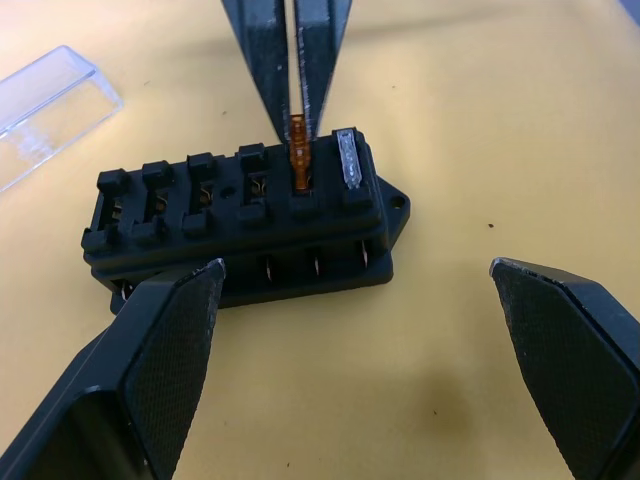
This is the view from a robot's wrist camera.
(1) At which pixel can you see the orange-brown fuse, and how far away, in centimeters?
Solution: column 299, row 160, 11.0 cm
